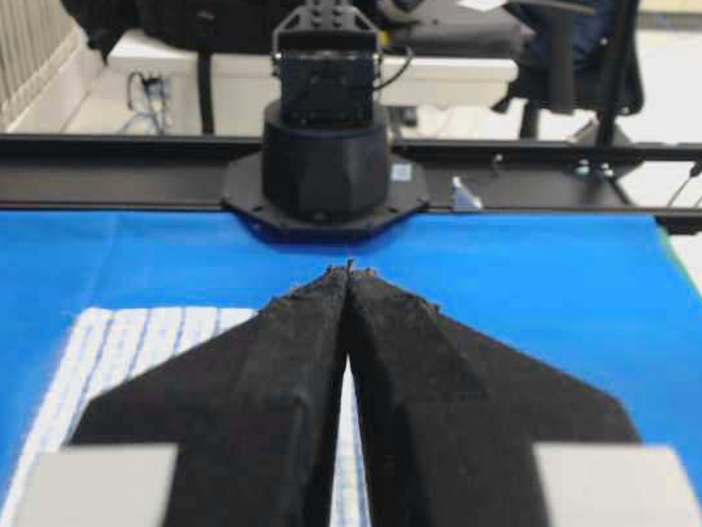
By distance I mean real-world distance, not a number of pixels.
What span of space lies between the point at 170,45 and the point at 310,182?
2.820 feet

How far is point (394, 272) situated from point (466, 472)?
677 millimetres

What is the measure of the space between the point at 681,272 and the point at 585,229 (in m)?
0.10

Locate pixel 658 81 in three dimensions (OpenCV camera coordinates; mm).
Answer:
(1285, -761, 3524)

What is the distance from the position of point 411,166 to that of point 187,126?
80.6cm

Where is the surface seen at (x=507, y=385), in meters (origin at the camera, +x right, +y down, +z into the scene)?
(0.016, 0.013, 0.087)

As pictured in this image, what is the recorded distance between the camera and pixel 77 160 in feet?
3.09

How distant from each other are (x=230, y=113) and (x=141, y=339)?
3.291 feet

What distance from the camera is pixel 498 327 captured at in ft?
2.23

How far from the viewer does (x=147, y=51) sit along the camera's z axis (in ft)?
4.96

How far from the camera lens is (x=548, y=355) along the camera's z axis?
0.65m

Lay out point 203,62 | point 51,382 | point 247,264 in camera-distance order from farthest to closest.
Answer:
point 203,62
point 247,264
point 51,382

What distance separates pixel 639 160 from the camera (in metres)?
0.97

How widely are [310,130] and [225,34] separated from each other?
2.581 ft

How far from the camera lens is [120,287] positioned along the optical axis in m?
0.71

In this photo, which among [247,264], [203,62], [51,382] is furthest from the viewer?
[203,62]

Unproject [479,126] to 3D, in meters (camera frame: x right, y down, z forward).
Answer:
(0.394, -0.423, 2.576)

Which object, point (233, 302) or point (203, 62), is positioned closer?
point (233, 302)

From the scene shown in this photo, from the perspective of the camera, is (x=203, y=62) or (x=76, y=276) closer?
(x=76, y=276)

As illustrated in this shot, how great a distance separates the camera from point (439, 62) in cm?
147.0

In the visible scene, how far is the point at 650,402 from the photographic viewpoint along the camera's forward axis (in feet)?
1.99

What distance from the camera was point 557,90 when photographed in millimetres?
1848

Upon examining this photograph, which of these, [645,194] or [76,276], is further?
[645,194]
